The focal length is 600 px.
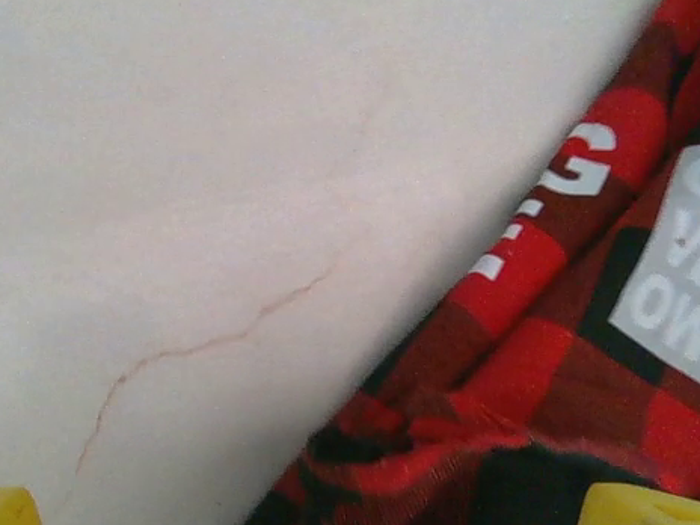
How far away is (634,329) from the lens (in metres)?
0.19

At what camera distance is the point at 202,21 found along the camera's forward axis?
0.18 meters

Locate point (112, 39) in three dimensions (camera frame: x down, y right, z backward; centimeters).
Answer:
(-6.2, -6.7, -16.4)

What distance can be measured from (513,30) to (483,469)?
0.522ft

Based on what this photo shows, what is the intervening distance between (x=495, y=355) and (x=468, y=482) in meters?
0.06

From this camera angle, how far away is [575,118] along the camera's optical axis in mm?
229

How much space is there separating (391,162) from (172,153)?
0.07 meters

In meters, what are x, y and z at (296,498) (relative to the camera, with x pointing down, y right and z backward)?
(0.064, -0.015, -0.157)

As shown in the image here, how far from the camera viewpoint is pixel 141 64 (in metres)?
0.17

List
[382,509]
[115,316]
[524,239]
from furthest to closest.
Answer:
[524,239], [115,316], [382,509]

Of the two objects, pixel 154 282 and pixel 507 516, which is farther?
pixel 154 282

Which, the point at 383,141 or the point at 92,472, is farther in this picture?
the point at 383,141

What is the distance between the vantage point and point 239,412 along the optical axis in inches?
6.57

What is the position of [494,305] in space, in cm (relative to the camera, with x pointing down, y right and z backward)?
(1.3, 4.3, -18.4)

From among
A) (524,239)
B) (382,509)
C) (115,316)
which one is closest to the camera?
(382,509)

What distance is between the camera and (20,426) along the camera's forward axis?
14.4 cm

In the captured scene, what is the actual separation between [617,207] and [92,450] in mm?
180

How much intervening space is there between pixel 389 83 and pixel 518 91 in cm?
5.1

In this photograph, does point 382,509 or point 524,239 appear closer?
point 382,509

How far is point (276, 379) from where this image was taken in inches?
6.79

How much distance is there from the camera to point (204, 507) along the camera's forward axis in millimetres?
160

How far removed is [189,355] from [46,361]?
0.04 m

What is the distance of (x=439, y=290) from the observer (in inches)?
7.79
